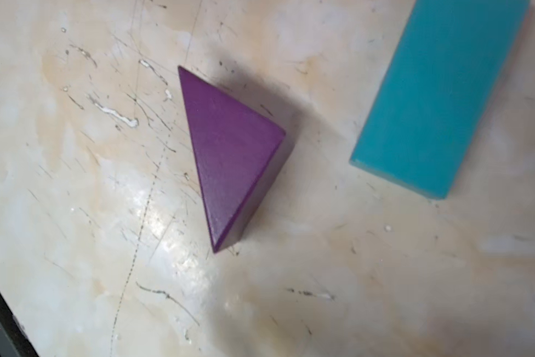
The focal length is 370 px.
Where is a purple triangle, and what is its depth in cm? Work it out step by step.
Pixel: (237, 141)
Edges: (195, 160), (283, 142)
Size in pixels = √((283 - 195)² + (160 - 142)²) = 90 px
Actual size ≈ 2.8 cm
Depth = focal length × actual size / size in pixels = 370 × 2.8 / 90 = 11.5 cm
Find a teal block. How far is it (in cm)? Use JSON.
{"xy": [467, 15], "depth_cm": 11.2}
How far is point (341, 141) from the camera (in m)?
0.134
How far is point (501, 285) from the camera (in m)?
0.119
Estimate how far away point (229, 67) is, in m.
0.147
